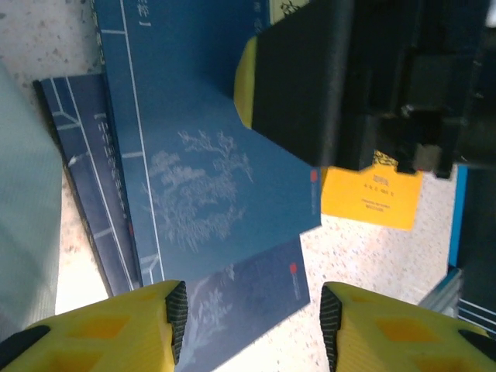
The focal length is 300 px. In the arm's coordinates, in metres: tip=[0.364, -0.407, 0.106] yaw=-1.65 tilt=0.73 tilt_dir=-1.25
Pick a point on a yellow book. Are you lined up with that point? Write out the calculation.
Yellow book: at (377, 195)
Spot straight below the gripper: (157, 230)
Offset right in the image ≈ 0.199 m
Offset up in the image ≈ -0.011 m (as if seen from straight overhead; perspective puts the point's pixel above the landing spot)
Image right, in the arm's axes = (cos(yaw), sin(yaw)) = (cos(-1.65), sin(-1.65)) = (-0.079, -0.997)
Image up, in the arm's axes = (-sin(yaw), cos(yaw)) = (0.997, -0.079)
Move = offset right · image right + offset up · image up = 0.199 · (-0.079, -0.997) + (-0.011) · (0.997, -0.079) = (-0.027, -0.198) m
Target = tip + move = (0.364, -0.407) + (-0.027, -0.198) = (0.337, -0.605) m
Length of the move = √((-0.027)² + (-0.198)²) = 0.200 m
Lined up (within 0.02 m)? 0.200 ≥ 0.02, so no
